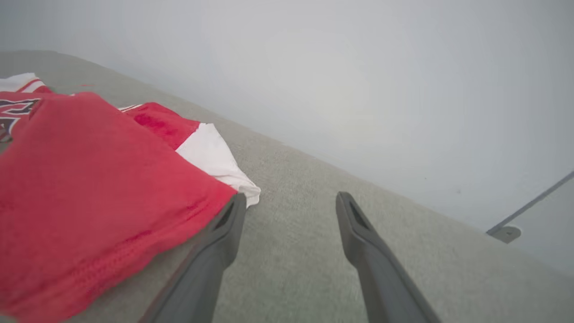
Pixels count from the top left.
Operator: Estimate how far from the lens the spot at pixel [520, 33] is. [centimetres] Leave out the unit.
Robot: 26.5
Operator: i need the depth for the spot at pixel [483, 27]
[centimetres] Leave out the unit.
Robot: 27.6
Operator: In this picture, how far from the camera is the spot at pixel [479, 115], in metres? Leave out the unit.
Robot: 0.336
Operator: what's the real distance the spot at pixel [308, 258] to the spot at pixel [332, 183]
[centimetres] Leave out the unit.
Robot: 11.2
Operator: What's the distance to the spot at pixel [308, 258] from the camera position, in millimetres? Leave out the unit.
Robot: 197
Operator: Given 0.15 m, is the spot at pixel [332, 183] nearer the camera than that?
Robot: No.
